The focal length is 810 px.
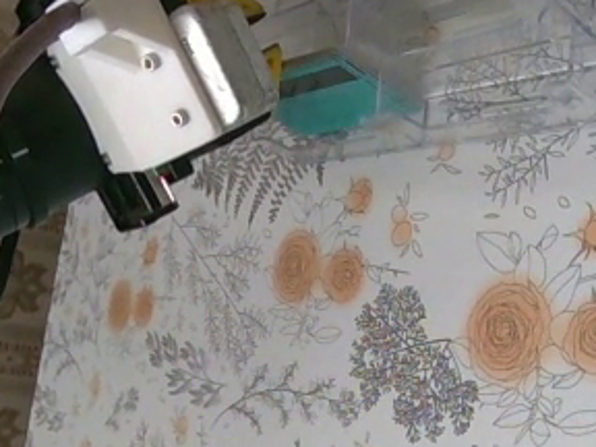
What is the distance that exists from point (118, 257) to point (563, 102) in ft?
1.292

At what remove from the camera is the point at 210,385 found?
48.0 cm

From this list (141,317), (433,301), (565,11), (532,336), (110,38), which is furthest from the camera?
(141,317)

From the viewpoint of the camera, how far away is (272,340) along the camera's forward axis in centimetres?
43.8

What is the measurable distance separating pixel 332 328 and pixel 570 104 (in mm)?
157

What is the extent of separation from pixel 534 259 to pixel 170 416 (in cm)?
28.6

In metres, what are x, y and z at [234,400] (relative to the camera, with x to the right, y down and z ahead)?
(-0.036, 0.102, 0.457)

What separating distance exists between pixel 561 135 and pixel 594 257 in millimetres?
52

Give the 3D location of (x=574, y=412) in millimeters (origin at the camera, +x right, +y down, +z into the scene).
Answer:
(99, 68, 282)

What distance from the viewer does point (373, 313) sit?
0.377 m

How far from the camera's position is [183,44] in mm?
265

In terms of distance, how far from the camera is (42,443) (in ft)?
2.222

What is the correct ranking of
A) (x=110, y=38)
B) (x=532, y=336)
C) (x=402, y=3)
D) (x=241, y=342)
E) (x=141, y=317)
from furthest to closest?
(x=141, y=317) → (x=241, y=342) → (x=402, y=3) → (x=532, y=336) → (x=110, y=38)

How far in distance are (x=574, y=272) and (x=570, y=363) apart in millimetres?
34

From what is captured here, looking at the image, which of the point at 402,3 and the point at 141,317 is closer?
the point at 402,3

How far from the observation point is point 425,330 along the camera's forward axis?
34.9 cm

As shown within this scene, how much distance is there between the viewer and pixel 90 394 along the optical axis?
2.025 ft

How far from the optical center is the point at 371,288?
382 mm

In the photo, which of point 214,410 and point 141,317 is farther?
point 141,317

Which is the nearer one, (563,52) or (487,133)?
(563,52)

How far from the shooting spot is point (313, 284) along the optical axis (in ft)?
1.374

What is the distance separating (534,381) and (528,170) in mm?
84

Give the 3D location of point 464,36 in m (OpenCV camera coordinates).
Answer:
(0.074, -0.082, 0.366)
